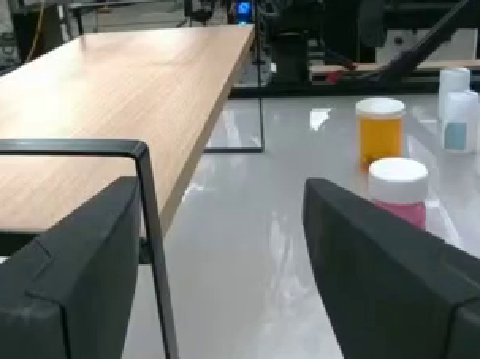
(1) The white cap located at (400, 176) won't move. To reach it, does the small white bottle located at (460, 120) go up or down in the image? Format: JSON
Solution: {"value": "down"}
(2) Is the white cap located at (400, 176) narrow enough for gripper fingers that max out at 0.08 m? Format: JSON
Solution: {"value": true}
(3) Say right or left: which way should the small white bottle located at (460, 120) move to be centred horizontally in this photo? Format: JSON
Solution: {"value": "left"}
